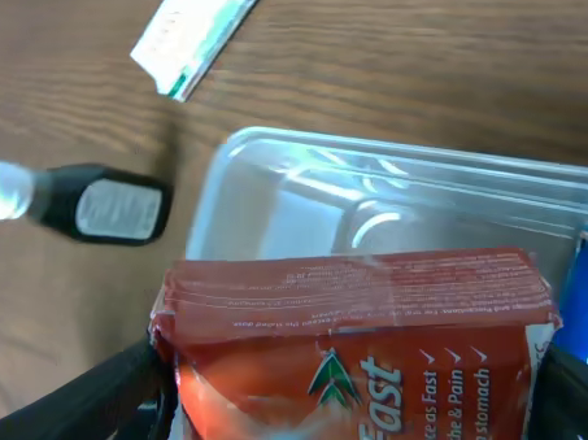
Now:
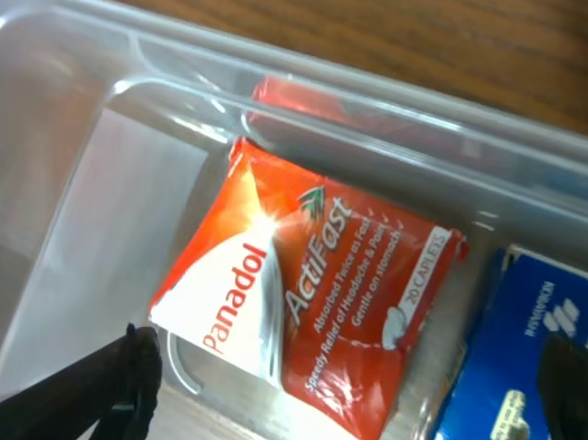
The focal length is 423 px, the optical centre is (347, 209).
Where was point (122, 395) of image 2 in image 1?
on the gripper
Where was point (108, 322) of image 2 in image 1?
hidden
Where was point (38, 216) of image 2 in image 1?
hidden
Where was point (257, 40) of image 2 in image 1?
[366, 121]
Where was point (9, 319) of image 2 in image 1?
hidden
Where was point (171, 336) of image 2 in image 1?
hidden
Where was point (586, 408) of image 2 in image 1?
on the gripper
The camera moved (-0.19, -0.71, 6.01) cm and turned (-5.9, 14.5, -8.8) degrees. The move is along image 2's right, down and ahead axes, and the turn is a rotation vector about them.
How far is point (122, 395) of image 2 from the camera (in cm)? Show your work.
Same point in image 1: it moves with the camera, so can't triangulate
Depth ~ 8.1 cm
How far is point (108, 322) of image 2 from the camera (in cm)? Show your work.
Same point in image 1: hidden, so can't triangulate
Depth ~ 19.0 cm
